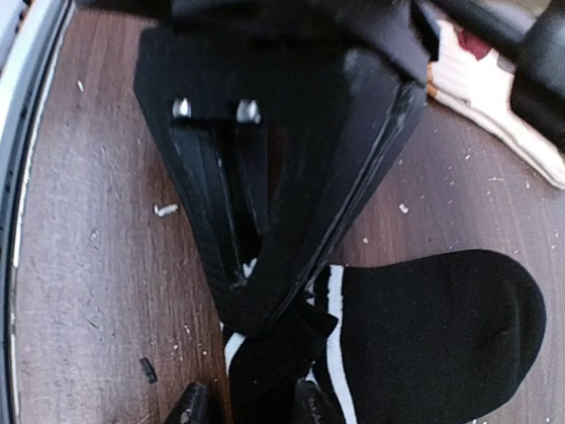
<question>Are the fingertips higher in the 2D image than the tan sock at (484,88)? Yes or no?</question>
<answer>no</answer>
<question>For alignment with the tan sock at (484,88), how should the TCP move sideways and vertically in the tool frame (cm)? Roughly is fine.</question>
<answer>right 16 centimeters / up 9 centimeters</answer>
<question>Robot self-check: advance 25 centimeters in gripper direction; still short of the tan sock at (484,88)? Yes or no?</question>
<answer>no</answer>
